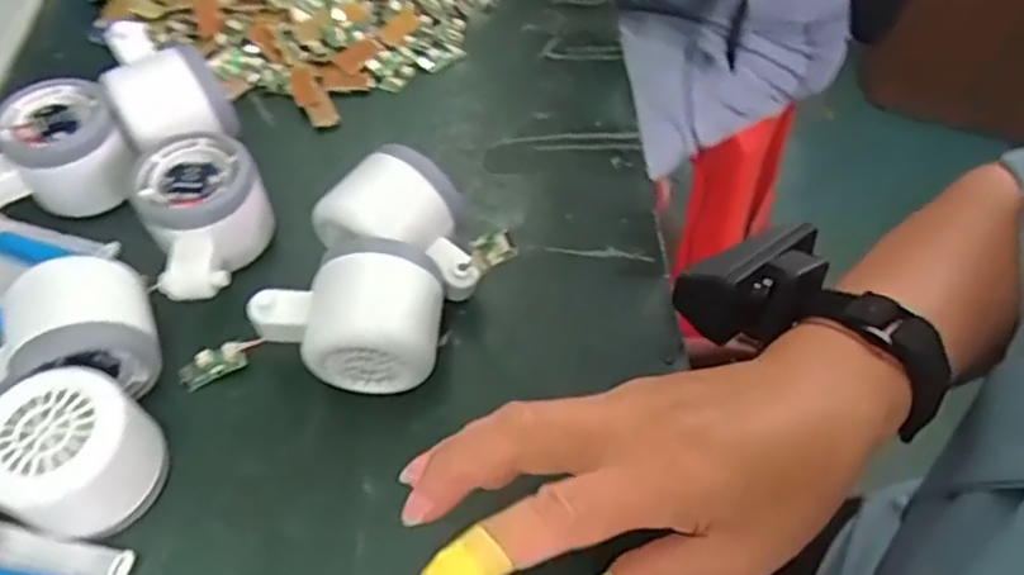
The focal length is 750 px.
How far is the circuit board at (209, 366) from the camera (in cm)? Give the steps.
Opposite edges: (179, 381), (244, 352)
True span ≈ 3.4 cm
Apparent span = √((244 − 179)² + (381 − 352)²) = 71 px
Depth = focal length × true span / apparent span = 750 × 3.4 / 71 = 35.9 cm
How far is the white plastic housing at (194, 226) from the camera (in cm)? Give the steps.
Opposite edges: (165, 140), (216, 294)
True span ≈ 8.3 cm
Apparent span = √((216 − 165)² + (294 − 140)²) = 162 px
Depth = focal length × true span / apparent span = 750 × 8.3 / 162 = 38.4 cm
